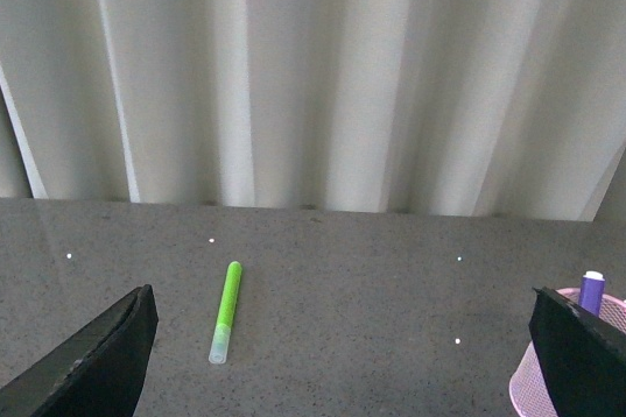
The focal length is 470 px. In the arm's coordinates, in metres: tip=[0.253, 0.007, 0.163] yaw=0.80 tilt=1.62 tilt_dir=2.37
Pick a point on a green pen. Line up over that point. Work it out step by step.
Green pen: at (218, 353)
Where the gripper would land: below the picture
Error right in the picture ~ -0.071 m
Error up in the picture ~ 0.238 m
Picture right, in the arm's axes = (cos(yaw), sin(yaw)) = (cos(0.80), sin(0.80)) = (0.697, 0.717)
Picture up, in the arm's axes = (-sin(yaw), cos(yaw)) = (-0.717, 0.697)
Move = error right * picture right + error up * picture up = -0.071 * (0.697, 0.717) + 0.238 * (-0.717, 0.697) = (-0.220, 0.115) m
New position = tip + move = (0.253, 0.007) + (-0.220, 0.115) = (0.033, 0.122) m
Length of the move = sqrt((-0.220)**2 + 0.115**2) = 0.248 m
Lined up before the move (within 0.02 m)? 0.248 >= 0.02, so no
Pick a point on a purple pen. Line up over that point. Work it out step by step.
Purple pen: at (591, 291)
Where the gripper would land: below the picture
Error right in the picture ~ 0.234 m
Error up in the picture ~ 0.217 m
Picture right, in the arm's axes = (cos(yaw), sin(yaw)) = (cos(0.80), sin(0.80)) = (0.697, 0.717)
Picture up, in the arm's axes = (-sin(yaw), cos(yaw)) = (-0.717, 0.697)
Move = error right * picture right + error up * picture up = 0.234 * (0.697, 0.717) + 0.217 * (-0.717, 0.697) = (0.008, 0.319) m
New position = tip + move = (0.253, 0.007) + (0.008, 0.319) = (0.261, 0.326) m
Length of the move = sqrt(0.008**2 + 0.319**2) = 0.319 m
Lined up before the move (within 0.02 m)? 0.319 >= 0.02, so no
